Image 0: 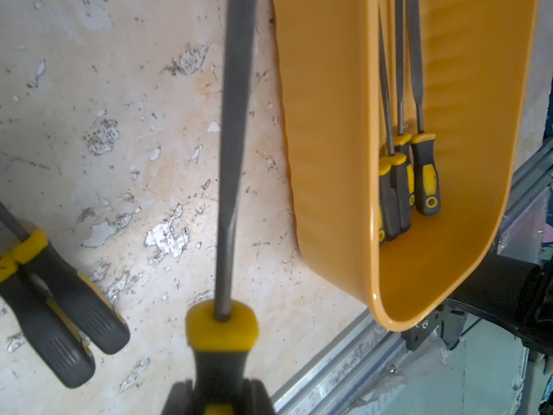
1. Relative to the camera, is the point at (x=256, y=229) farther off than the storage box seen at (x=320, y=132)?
Yes.
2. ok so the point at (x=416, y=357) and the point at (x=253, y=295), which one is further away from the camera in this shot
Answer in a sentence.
Of the point at (x=416, y=357) and the point at (x=253, y=295), the more distant from the viewpoint is the point at (x=416, y=357).
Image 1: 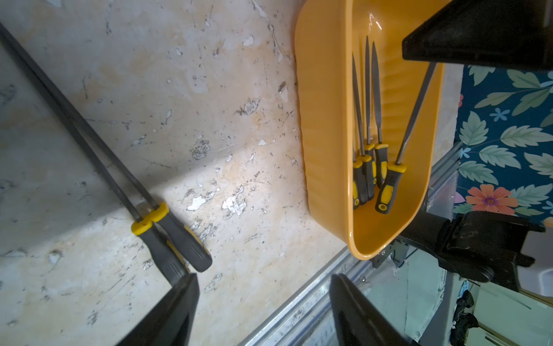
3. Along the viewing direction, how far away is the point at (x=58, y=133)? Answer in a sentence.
The photo places the point at (x=58, y=133) at a depth of 108 mm.
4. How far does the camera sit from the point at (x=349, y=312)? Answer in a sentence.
The distance from the camera to the point at (x=349, y=312) is 78 mm.
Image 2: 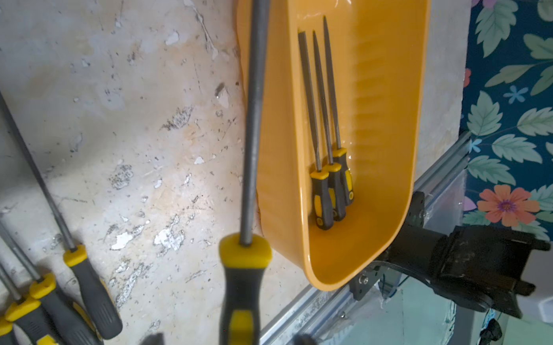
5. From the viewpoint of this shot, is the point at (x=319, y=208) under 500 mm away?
Yes.
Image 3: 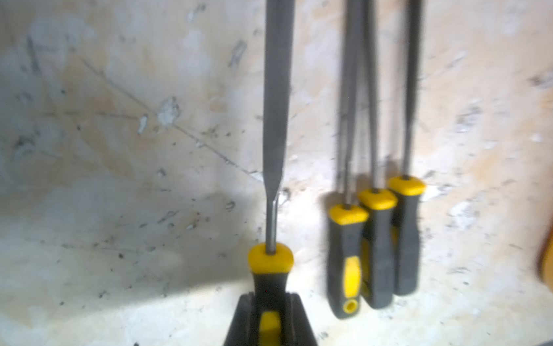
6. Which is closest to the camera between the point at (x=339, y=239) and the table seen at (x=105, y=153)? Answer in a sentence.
Between the point at (x=339, y=239) and the table seen at (x=105, y=153), the one that comes first in depth is the table seen at (x=105, y=153).
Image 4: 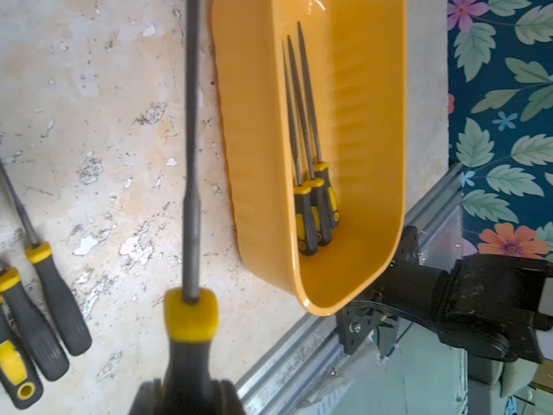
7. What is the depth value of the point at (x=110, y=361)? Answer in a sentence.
From the lens, the point at (x=110, y=361) is about 191 mm away.
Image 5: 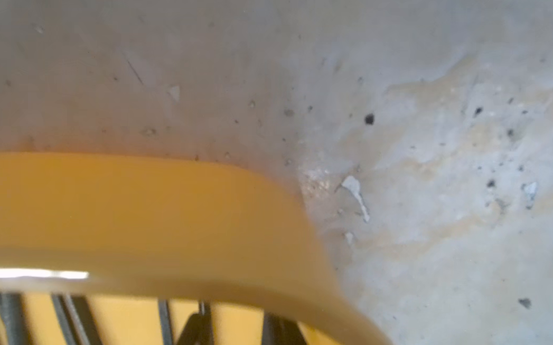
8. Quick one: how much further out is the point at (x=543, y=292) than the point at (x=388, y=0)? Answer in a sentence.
From the camera, the point at (x=543, y=292) is more distant than the point at (x=388, y=0) by 65 mm.
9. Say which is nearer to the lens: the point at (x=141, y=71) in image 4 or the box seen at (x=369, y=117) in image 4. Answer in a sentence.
Of the point at (x=141, y=71) in image 4 and the box seen at (x=369, y=117) in image 4, the camera is closer to the point at (x=141, y=71) in image 4.
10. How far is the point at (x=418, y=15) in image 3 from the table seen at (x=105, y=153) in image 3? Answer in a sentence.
The table seen at (x=105, y=153) in image 3 lies at a distance from the point at (x=418, y=15) in image 3 of about 138 mm.
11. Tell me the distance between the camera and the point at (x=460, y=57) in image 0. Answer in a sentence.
The distance from the camera to the point at (x=460, y=57) in image 0 is 248 mm.
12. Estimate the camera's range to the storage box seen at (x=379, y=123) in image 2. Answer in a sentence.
In camera coordinates, the storage box seen at (x=379, y=123) in image 2 has a depth of 294 mm.
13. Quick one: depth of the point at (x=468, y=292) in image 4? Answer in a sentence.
The distance between the camera and the point at (x=468, y=292) in image 4 comes out to 390 mm.
